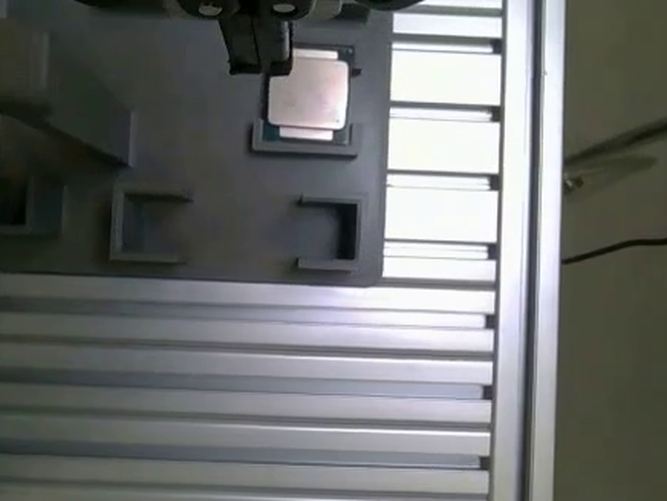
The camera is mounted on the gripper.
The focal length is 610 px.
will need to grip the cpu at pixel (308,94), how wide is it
~43mm

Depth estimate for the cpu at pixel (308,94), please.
~325mm

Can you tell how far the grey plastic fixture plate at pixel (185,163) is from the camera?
~338mm

